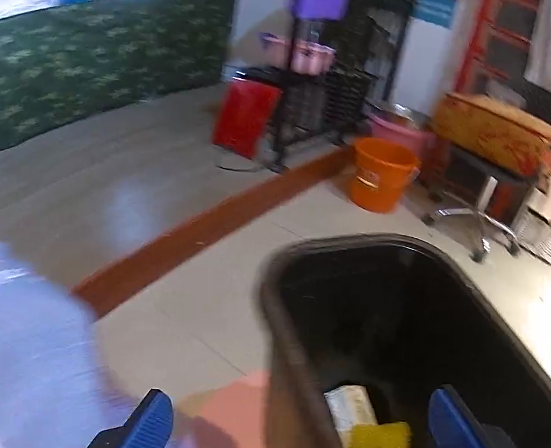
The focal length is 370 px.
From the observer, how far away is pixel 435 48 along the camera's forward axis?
175.9 cm

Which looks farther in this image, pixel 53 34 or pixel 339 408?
pixel 53 34

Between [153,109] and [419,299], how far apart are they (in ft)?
6.745

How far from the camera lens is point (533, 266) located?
1.417m

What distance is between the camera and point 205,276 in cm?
114.7

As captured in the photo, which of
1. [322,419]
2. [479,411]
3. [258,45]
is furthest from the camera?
[258,45]

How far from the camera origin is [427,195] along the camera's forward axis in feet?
5.920

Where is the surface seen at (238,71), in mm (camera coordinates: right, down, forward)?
(-179, -722, 1617)

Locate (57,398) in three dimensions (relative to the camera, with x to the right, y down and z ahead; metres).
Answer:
(-0.112, 0.080, 0.145)

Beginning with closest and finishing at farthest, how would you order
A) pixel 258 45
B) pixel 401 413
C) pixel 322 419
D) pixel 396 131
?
pixel 322 419
pixel 401 413
pixel 396 131
pixel 258 45

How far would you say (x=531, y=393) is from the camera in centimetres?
22.9

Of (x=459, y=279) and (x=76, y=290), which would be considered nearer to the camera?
(x=459, y=279)

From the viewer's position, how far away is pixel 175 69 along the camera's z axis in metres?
2.269

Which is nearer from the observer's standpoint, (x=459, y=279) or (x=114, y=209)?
(x=459, y=279)

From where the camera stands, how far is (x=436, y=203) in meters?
1.738

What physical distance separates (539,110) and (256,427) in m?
1.684

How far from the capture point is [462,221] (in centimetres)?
163.7

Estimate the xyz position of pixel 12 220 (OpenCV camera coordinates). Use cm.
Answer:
(-95.1, -6.2, 108.1)

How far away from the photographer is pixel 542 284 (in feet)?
4.297

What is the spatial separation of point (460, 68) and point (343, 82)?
23.55 inches

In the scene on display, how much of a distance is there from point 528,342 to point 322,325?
42.82 inches

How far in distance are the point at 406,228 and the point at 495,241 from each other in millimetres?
484

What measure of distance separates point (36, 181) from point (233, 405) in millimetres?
1332
